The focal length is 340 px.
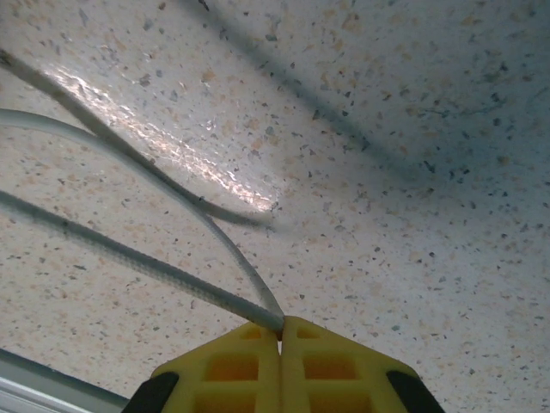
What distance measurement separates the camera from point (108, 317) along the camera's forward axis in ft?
0.566

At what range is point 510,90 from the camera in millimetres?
97

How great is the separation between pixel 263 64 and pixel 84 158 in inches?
2.97

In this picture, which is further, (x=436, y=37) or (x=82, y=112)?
(x=82, y=112)

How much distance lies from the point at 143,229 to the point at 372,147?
96mm

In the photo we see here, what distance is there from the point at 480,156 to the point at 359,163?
0.039 metres

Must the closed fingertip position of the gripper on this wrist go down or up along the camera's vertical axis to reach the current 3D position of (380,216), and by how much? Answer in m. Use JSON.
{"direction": "up", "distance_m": 0.032}

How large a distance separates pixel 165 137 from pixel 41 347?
163mm

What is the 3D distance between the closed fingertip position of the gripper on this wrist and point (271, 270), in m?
0.051

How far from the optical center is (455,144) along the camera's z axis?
107 millimetres

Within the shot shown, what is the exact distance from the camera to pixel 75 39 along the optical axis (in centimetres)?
10.2

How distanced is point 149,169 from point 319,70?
6.9cm

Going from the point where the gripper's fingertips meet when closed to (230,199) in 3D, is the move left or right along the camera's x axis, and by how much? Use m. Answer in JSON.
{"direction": "left", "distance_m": 0.019}

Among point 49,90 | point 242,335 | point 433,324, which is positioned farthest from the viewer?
point 433,324

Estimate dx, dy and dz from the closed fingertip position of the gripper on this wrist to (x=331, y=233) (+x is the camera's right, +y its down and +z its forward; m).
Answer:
(0.020, -0.025, 0.037)

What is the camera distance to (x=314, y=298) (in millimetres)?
150

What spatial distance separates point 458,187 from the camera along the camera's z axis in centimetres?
11.5

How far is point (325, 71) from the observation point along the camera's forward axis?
3.93 inches

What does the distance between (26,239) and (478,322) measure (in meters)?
0.205

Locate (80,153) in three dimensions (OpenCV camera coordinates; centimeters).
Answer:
(-7.2, -2.1, 12.3)

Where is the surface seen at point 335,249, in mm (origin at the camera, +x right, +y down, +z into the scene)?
(24, 16, 134)

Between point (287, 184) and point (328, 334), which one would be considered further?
point (287, 184)

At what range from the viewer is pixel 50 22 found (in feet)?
0.329

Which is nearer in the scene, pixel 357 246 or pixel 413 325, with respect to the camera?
pixel 357 246

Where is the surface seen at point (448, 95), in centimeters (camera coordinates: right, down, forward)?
(5.1, -3.4, 10.0)

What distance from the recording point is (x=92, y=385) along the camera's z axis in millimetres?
212

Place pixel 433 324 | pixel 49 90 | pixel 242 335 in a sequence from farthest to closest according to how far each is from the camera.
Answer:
1. pixel 433 324
2. pixel 49 90
3. pixel 242 335
